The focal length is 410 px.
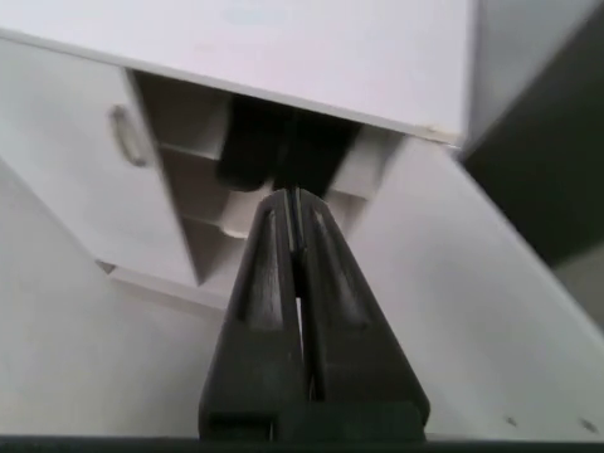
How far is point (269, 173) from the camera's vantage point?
22.44 inches

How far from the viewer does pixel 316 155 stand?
55.9 centimetres

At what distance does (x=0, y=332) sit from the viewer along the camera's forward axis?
98.0 centimetres

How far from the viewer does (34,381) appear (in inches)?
37.19

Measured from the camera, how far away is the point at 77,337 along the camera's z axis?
0.994 meters

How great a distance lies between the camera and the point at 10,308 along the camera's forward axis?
1006 mm

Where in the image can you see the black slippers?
(252, 145)

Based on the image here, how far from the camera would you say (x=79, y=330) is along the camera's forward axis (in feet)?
3.285

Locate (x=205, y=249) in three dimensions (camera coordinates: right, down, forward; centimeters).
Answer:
(-23.3, 5.6, 97.2)

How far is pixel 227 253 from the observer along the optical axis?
989 mm

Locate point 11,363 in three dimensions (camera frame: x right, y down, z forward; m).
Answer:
(-0.724, 0.342, 0.956)
